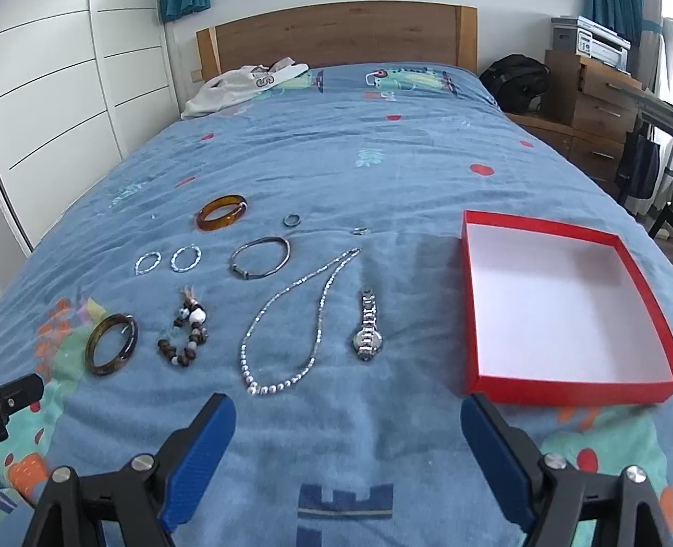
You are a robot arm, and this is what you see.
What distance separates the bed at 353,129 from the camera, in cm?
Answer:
70.9 cm, roughly.
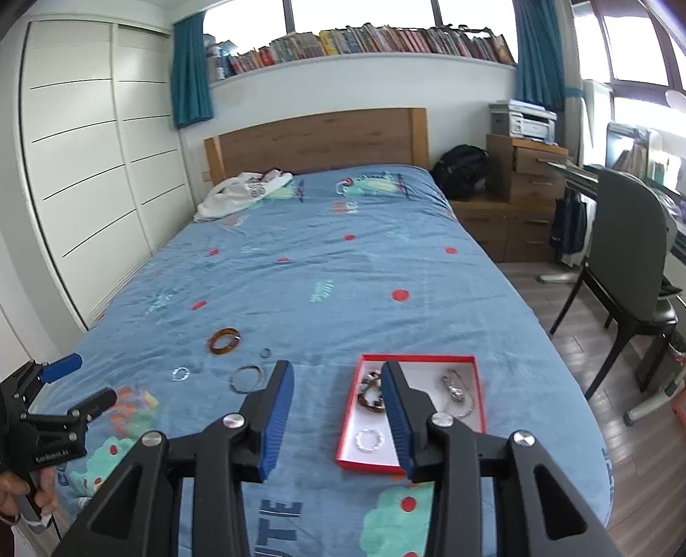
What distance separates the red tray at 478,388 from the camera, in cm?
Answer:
38.9 cm, roughly.
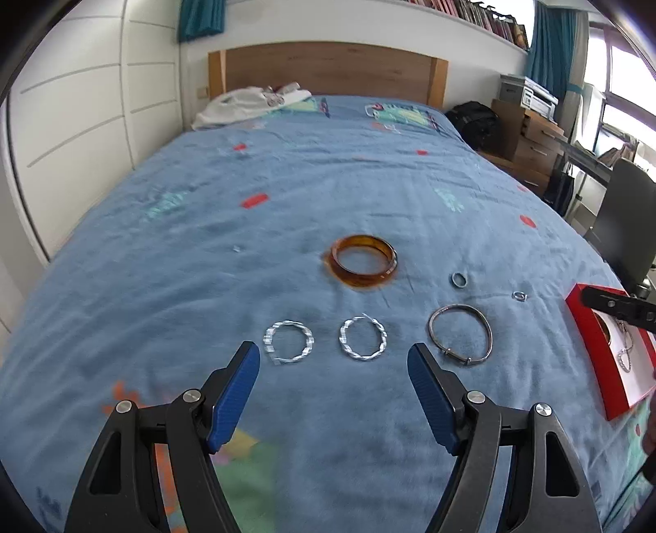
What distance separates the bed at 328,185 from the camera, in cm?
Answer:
42.1 cm, roughly.
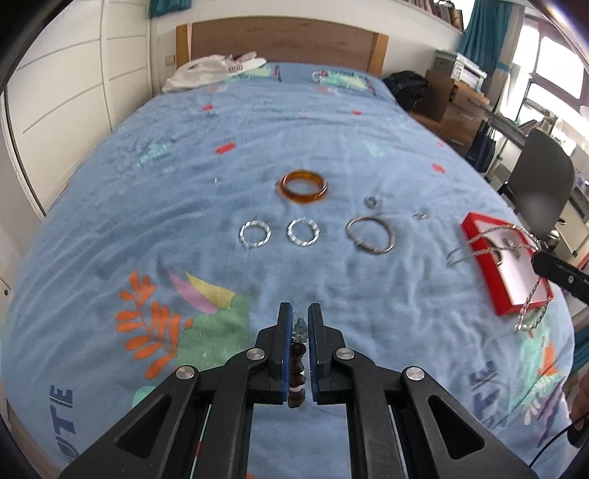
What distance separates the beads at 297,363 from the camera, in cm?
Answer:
10.4 cm, roughly.
